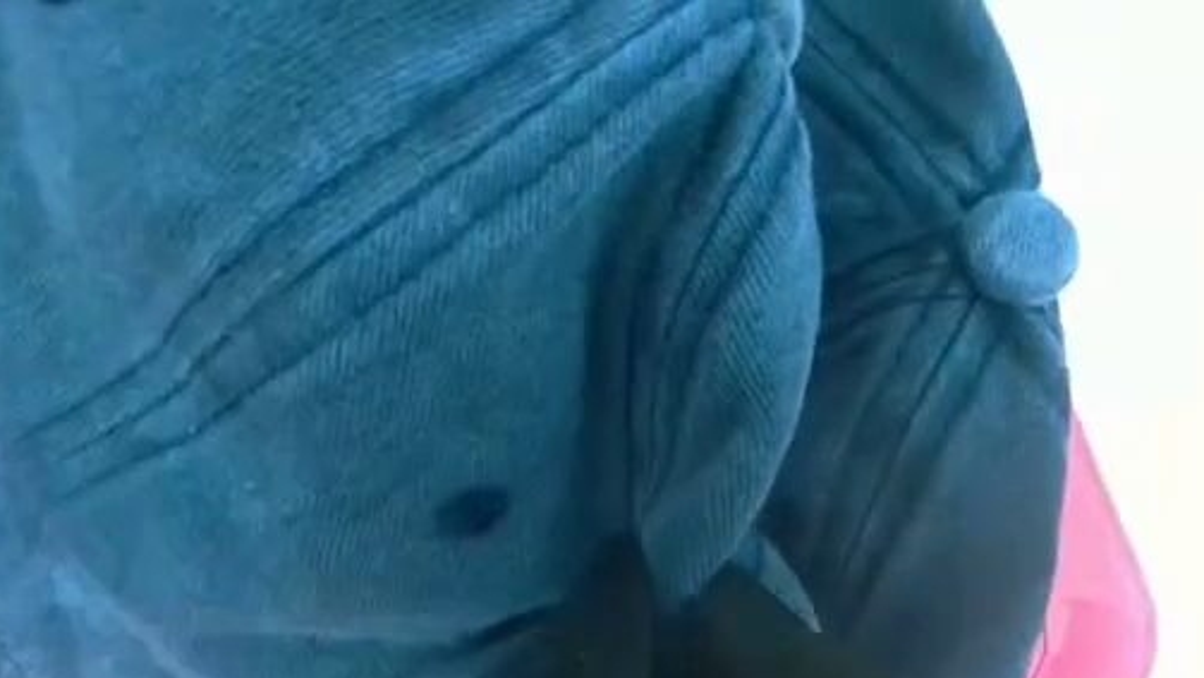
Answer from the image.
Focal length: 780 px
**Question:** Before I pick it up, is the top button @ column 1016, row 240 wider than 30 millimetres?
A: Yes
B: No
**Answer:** B: No

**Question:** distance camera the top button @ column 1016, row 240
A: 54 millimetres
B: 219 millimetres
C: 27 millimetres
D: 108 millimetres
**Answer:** D: 108 millimetres

